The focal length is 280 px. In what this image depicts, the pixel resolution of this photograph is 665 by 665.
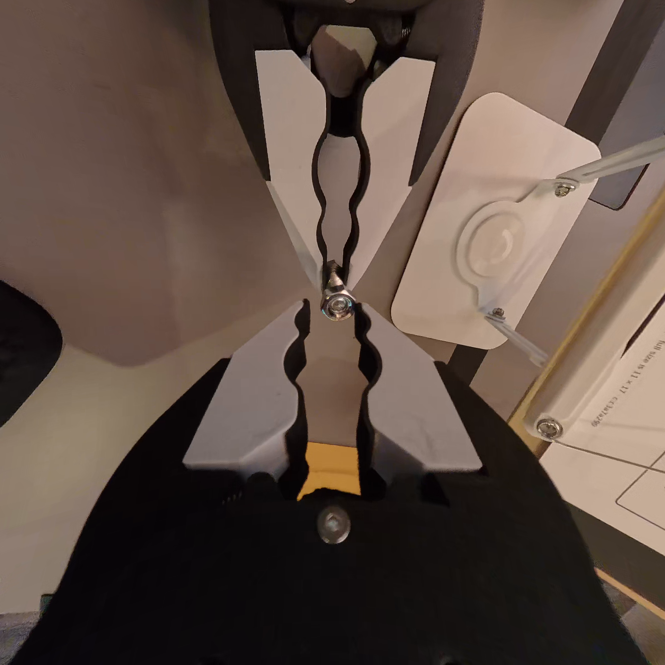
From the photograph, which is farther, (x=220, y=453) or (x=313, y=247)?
(x=313, y=247)

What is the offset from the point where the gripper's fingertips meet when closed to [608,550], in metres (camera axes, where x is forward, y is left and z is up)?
(0.010, -0.160, -0.142)

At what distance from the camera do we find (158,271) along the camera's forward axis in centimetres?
24.9

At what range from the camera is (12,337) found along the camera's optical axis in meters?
0.23

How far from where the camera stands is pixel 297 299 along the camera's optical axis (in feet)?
0.93

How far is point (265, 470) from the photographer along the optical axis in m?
0.07

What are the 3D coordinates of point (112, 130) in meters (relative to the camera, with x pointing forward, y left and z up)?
(0.205, 0.162, 0.149)

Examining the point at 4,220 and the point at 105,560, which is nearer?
the point at 105,560

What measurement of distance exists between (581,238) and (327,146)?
0.30 m

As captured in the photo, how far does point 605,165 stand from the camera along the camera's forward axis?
0.684ft

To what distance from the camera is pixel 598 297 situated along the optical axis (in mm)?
152

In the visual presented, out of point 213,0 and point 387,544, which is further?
point 213,0

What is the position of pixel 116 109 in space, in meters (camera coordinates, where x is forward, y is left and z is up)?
(0.201, 0.155, 0.161)

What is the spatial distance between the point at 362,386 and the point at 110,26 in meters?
0.36

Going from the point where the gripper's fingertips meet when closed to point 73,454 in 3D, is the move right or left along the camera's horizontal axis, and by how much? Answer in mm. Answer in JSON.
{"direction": "left", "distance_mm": 283}

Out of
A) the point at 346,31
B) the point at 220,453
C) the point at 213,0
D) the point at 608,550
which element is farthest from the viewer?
the point at 346,31

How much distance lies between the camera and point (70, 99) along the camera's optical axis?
0.19 meters

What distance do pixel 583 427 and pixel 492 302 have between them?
0.19 m

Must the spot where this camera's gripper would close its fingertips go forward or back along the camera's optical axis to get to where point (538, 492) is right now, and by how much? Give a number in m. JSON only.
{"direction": "back", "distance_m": 0.094}

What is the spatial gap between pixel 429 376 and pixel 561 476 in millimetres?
150

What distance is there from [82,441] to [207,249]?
253 millimetres

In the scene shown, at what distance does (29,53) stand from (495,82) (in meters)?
0.34

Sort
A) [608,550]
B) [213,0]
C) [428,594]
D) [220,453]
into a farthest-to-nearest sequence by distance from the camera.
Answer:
[608,550] → [213,0] → [220,453] → [428,594]

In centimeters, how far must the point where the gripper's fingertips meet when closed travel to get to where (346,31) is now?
20.7

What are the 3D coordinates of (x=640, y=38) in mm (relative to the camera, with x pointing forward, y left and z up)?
(244, -269, 257)

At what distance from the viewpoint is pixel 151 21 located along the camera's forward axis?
187 millimetres

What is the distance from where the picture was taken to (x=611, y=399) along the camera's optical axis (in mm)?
149
